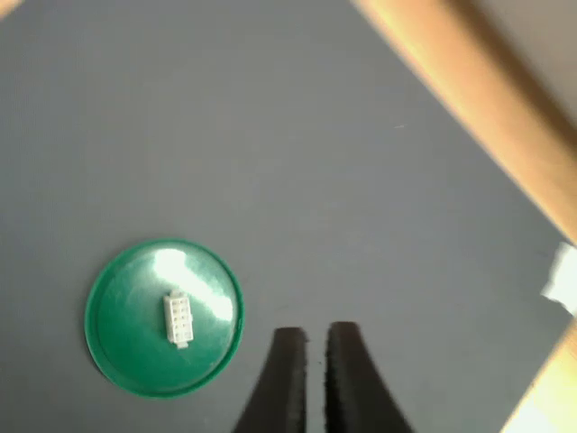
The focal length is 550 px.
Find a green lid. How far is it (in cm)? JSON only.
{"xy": [132, 352], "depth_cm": 30.1}
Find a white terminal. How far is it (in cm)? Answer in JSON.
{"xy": [177, 304], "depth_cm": 30.4}
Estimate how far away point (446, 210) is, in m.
0.364
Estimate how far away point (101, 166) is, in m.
0.304
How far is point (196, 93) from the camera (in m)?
0.320
